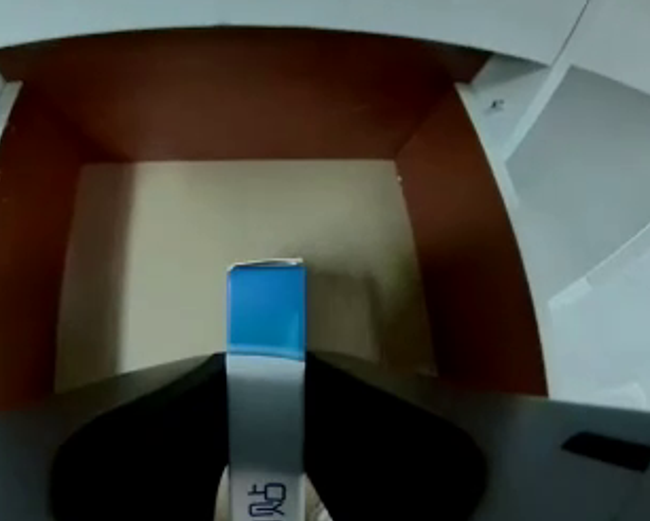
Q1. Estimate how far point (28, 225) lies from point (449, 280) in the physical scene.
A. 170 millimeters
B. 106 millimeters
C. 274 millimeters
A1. C.

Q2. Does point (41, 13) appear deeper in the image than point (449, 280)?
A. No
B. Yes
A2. A.

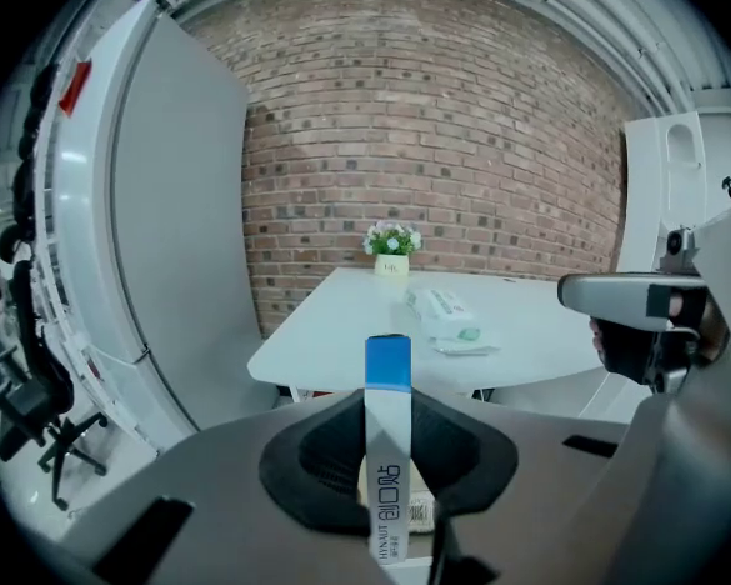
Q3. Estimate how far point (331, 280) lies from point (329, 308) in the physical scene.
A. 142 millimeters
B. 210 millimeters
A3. B.

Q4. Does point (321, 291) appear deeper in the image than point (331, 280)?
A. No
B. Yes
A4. A.

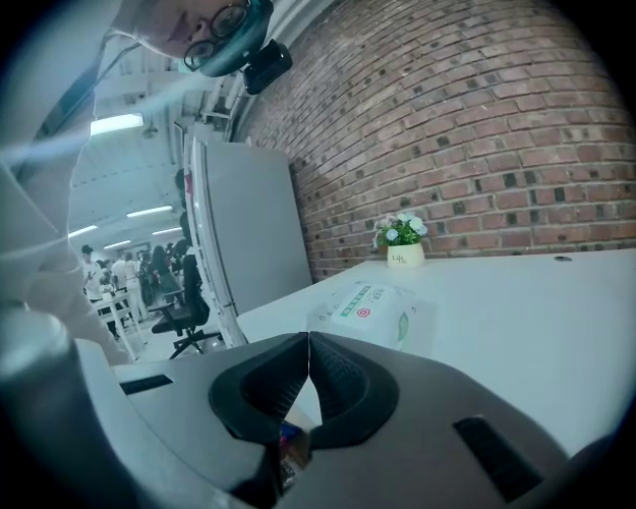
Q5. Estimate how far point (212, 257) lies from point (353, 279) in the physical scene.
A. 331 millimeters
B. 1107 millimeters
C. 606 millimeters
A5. C.

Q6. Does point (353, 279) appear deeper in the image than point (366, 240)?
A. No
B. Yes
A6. A.

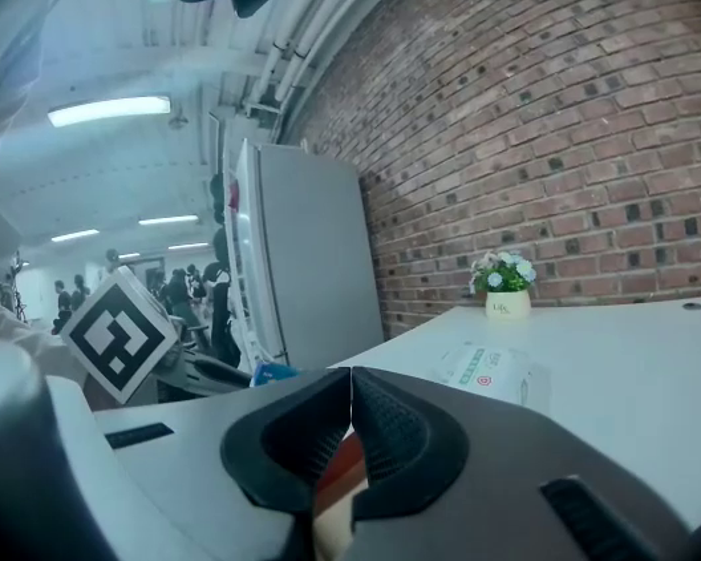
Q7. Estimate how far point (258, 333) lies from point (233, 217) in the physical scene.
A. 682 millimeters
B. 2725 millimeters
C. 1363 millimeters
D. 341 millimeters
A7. A.

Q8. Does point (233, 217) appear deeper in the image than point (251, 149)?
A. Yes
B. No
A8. A.

